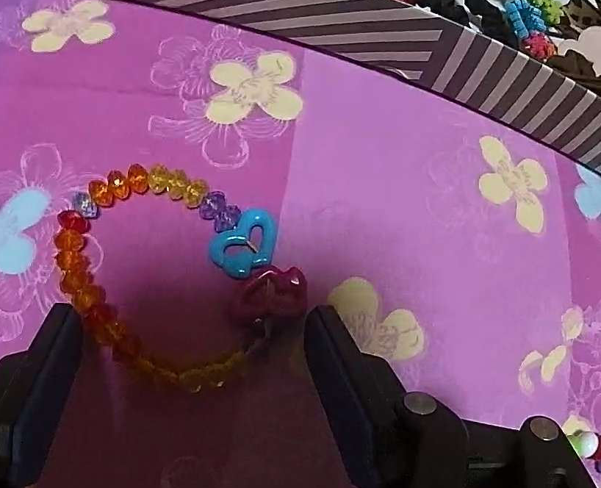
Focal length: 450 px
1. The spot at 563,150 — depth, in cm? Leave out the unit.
17.1
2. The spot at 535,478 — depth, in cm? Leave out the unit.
6.5
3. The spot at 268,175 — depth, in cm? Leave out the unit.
14.6
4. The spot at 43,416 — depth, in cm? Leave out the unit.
7.6
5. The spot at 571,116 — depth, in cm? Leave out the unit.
15.1
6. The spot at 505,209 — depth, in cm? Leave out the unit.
15.8
